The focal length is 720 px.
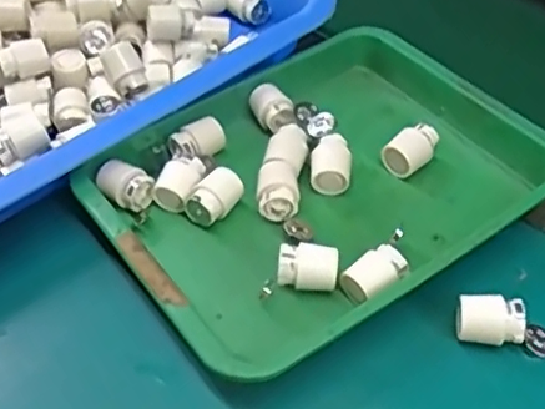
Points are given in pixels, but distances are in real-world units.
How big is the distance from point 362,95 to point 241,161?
0.09 meters

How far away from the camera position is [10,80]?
0.41 m

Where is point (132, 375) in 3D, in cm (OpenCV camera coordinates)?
(-6.2, 7.6, 32.1)

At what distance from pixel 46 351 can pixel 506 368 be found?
0.20 metres

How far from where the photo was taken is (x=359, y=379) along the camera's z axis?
305 mm

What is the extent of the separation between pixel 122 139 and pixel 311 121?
0.10 meters

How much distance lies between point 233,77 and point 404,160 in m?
0.11

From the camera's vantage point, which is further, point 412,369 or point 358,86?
point 358,86

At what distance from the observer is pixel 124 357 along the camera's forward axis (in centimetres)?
32.5

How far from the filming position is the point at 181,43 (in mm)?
445

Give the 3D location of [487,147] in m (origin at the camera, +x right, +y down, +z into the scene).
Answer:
(0.118, -0.031, 0.400)

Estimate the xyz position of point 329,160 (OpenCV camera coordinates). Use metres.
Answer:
(0.030, -0.023, 0.374)

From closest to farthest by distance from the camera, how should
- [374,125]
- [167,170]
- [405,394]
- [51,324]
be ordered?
1. [405,394]
2. [51,324]
3. [167,170]
4. [374,125]

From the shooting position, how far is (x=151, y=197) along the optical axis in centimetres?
37.4

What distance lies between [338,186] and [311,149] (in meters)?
0.03

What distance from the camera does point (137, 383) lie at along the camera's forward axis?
319mm

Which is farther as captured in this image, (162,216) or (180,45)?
(180,45)

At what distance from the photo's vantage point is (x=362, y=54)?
0.45 m

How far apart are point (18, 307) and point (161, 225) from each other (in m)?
0.08

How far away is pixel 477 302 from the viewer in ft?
1.03

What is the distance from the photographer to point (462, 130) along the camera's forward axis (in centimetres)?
41.2

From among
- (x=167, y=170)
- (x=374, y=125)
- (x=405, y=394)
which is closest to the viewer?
(x=405, y=394)

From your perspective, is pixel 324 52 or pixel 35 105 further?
pixel 324 52
